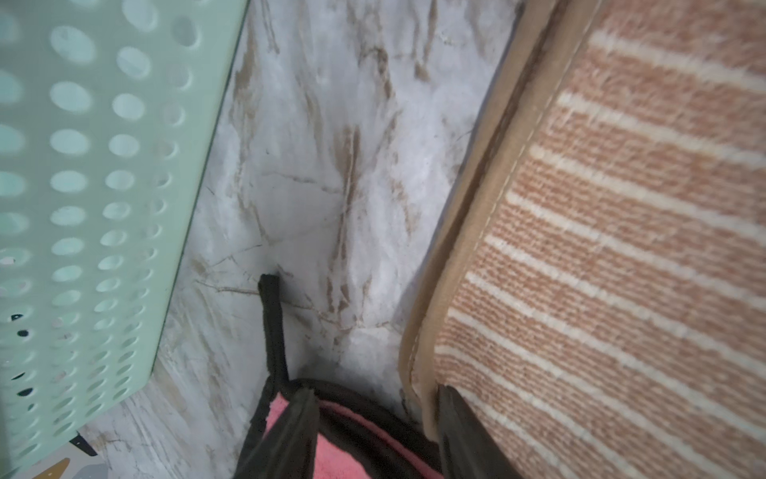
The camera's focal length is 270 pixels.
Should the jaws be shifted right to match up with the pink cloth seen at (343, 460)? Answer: No
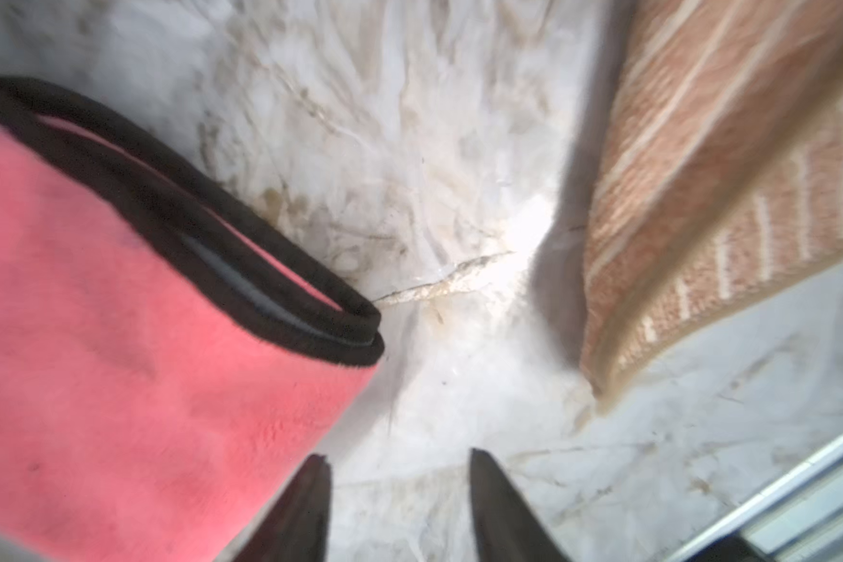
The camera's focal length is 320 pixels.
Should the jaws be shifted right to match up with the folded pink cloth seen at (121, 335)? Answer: No
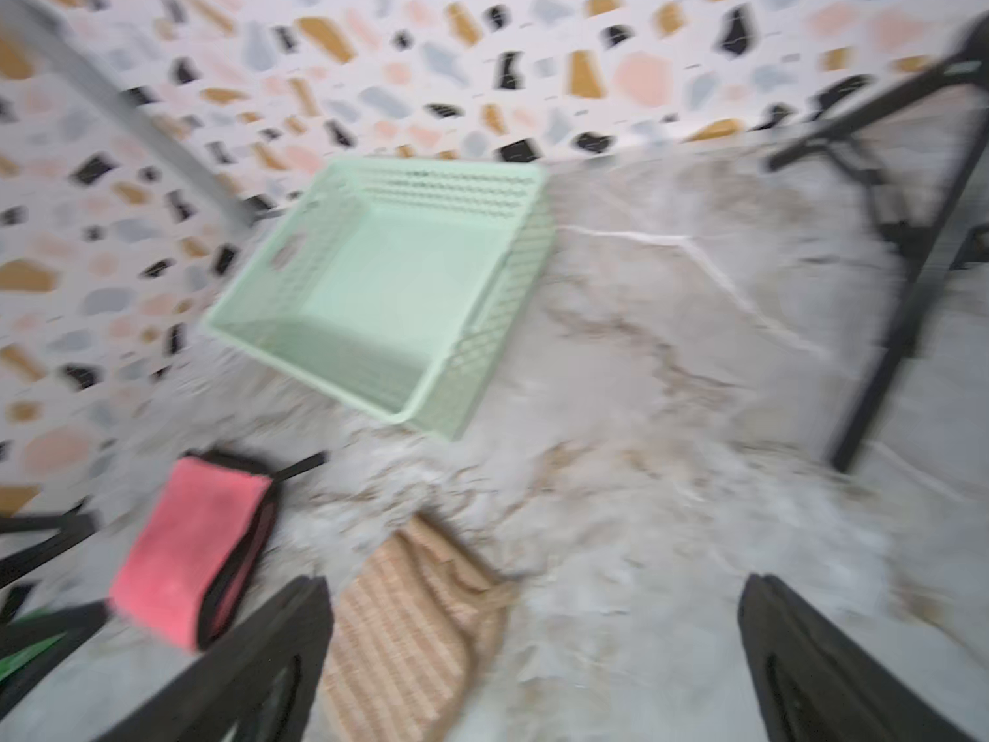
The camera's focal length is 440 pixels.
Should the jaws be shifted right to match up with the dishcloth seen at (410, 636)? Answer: No
